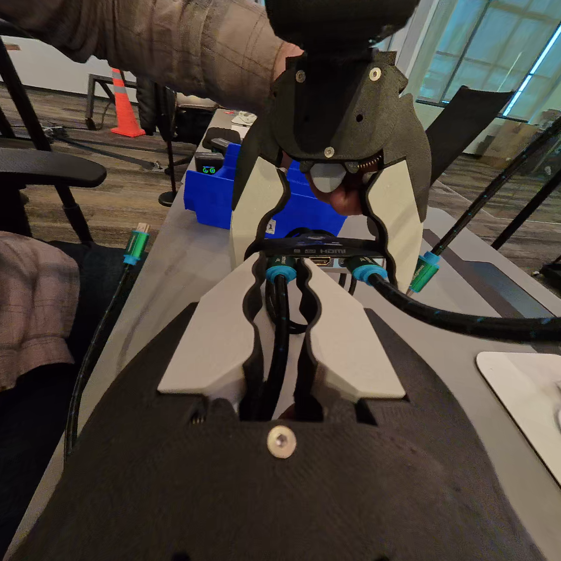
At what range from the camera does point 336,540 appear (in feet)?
0.124

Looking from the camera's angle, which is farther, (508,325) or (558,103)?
(558,103)

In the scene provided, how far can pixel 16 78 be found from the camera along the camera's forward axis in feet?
1.444

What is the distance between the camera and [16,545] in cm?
15.1

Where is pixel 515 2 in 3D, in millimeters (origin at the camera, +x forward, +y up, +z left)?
(3668, 4332, -3667)

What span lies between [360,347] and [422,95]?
605.9 centimetres

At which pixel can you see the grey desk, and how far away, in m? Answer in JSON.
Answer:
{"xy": [188, 258], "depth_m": 0.383}

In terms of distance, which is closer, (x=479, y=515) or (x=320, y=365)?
(x=479, y=515)

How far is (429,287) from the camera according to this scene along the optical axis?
16.68 inches

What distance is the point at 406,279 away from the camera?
0.165 meters

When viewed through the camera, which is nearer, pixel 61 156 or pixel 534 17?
pixel 61 156

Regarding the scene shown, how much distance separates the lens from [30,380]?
0.818 feet

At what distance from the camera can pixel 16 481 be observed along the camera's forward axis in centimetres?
19.7

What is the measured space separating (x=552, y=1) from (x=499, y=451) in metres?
7.003

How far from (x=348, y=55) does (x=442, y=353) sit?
1.135 ft

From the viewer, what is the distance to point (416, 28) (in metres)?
3.666

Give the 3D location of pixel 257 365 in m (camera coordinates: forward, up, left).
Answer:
(0.076, -0.027, 0.007)

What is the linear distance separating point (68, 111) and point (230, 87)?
4.650 metres

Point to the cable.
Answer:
(280, 318)
